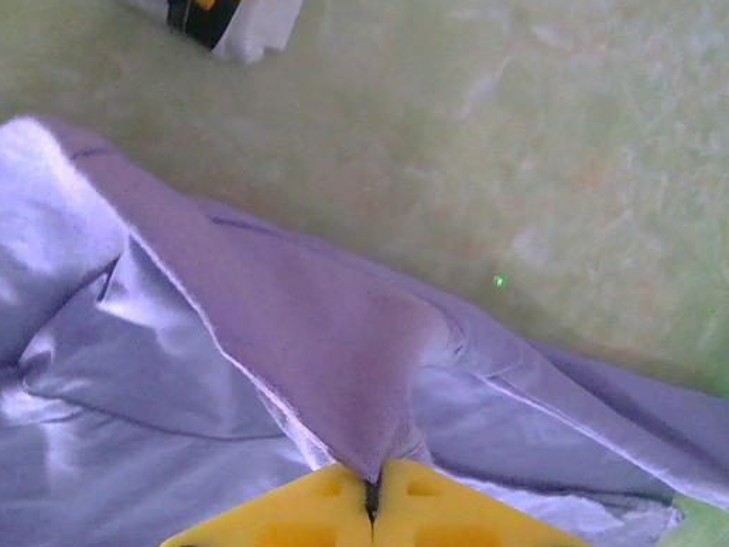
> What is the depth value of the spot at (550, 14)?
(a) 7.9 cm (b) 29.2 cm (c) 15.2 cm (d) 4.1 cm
(b) 29.2 cm
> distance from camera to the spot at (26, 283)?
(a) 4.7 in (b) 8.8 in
(b) 8.8 in
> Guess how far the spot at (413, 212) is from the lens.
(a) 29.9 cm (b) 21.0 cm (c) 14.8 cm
(a) 29.9 cm
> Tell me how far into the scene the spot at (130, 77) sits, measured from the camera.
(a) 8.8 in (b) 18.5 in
(a) 8.8 in
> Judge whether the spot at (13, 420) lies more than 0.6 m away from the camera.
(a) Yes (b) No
(b) No
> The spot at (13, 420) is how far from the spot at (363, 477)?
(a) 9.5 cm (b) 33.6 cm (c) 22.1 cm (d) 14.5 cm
(c) 22.1 cm
